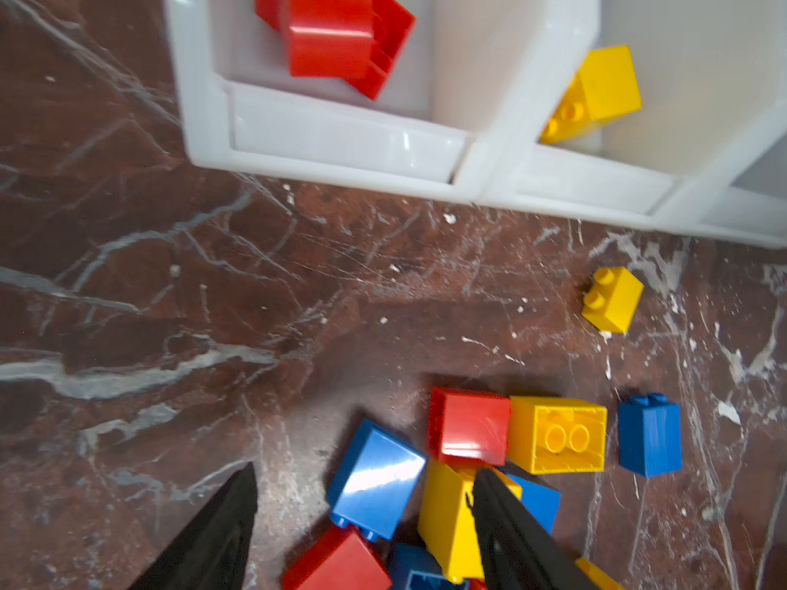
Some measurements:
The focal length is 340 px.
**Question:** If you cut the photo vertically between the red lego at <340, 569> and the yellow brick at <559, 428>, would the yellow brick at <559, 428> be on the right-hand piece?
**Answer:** Yes

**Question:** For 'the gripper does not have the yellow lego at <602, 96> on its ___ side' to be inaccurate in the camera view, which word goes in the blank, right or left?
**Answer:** Right

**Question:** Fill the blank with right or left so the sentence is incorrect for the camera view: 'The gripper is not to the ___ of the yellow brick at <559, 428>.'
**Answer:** Left

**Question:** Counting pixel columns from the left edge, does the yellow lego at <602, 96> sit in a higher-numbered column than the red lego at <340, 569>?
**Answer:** Yes

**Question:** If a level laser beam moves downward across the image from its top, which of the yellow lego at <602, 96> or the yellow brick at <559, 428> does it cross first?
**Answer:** The yellow lego

